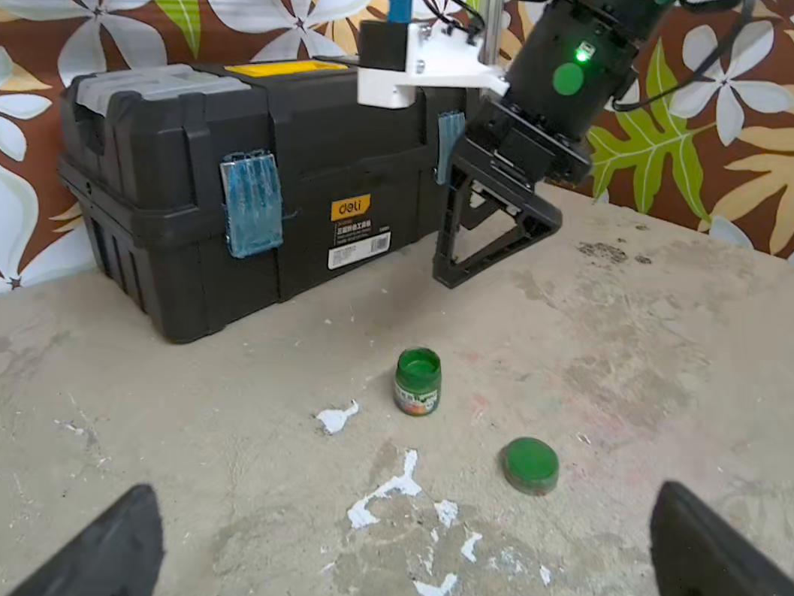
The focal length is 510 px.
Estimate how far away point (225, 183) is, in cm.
37.8
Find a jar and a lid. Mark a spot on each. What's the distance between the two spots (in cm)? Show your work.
Jar: pixel (419, 383), depth ~ 34.7 cm
Lid: pixel (529, 465), depth ~ 31.2 cm
Difference in the image plane ~ 7.7 cm
Depth difference = 34.7 - 31.2 = 3.5 cm
Straight-line distance = sqrt(difference in the image plane**2 + depth difference**2) = sqrt(7.7**2 + 3.5**2) = 8.5 cm
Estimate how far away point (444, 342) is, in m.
0.43
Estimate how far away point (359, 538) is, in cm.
27.7
